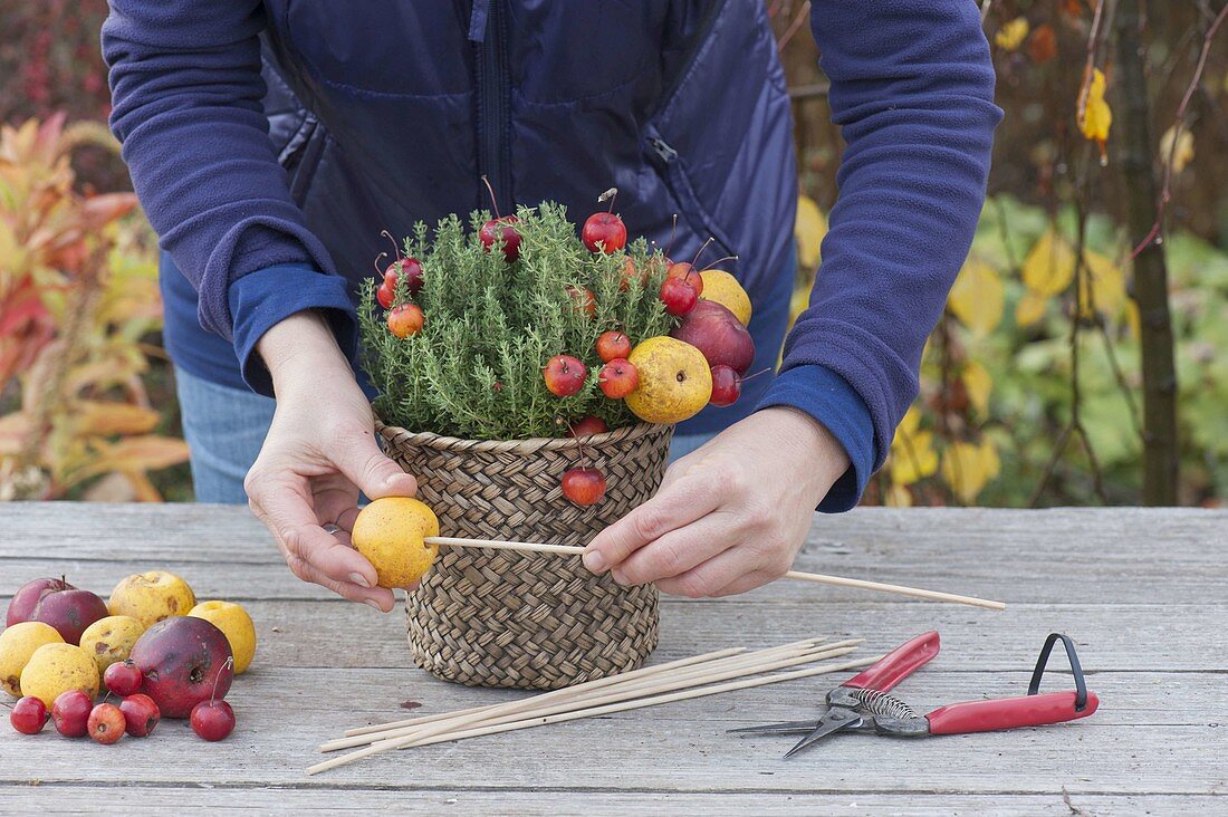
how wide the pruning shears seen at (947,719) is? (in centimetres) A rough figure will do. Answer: 5 centimetres
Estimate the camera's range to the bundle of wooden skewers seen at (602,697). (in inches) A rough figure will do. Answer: 38 inches
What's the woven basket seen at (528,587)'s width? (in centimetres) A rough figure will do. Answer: 13 centimetres
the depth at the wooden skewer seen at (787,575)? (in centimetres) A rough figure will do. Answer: 97 centimetres
